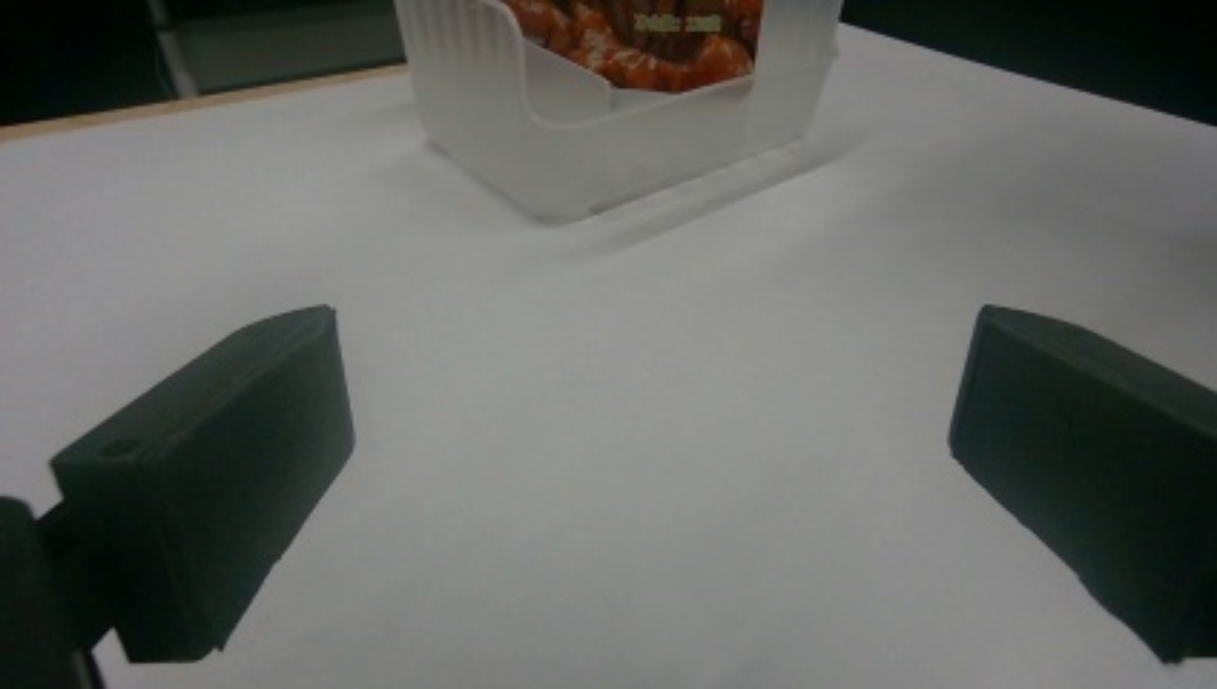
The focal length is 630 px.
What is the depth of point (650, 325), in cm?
24.7
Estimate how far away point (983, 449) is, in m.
0.081
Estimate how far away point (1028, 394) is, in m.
0.073
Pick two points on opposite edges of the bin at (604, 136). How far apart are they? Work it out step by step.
True size ≈ 23.4 cm
Opposite edges: (420, 110), (813, 110)
Size in pixels = 813 - 420 = 393 px
